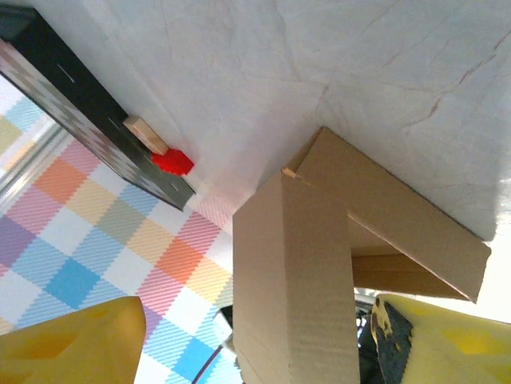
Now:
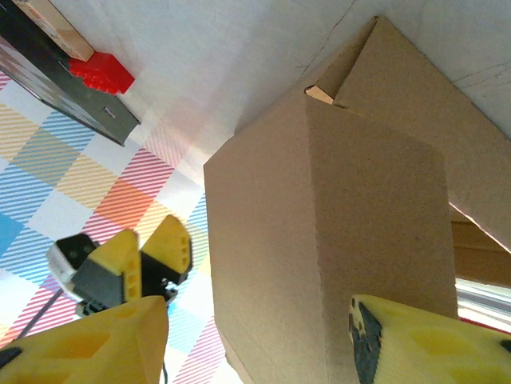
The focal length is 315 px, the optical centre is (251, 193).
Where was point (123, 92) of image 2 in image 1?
[186, 173]
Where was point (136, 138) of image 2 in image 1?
[191, 205]
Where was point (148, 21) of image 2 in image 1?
[205, 135]
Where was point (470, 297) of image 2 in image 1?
hidden
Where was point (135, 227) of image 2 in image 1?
[187, 280]
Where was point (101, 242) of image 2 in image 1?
[158, 293]
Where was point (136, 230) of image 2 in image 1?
[188, 282]
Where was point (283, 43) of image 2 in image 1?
[281, 150]
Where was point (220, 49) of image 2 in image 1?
[248, 151]
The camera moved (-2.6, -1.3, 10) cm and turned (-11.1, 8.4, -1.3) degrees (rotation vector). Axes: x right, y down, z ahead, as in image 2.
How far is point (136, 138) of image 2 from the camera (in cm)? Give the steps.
Same point in image 1: (191, 205)
Lens distortion: small
With the camera's turn undone = (191, 205) rotated by (11.1, -8.4, 1.3) degrees = (141, 141)
Disparity in x = 141 − 136 = 5 px, too small to triangulate
Estimated depth ≈ 58.3 cm
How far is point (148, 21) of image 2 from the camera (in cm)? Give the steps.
Same point in image 1: (205, 135)
Lens distortion: small
With the camera's turn undone = (205, 135) rotated by (11.1, -8.4, 1.3) degrees = (154, 64)
Disparity in y = 64 − 21 = 43 px
Pixels from centre = 64 − 193 = -129 px
Depth = (focal length × move down − pixels from centre × move ahead) ÷ disparity = (315 × (-1.3) − (-129) × 10) ÷ 43 = (-409.5 − (-1290)) ÷ 43 = 880.5 ÷ 43 = 20.5 cm
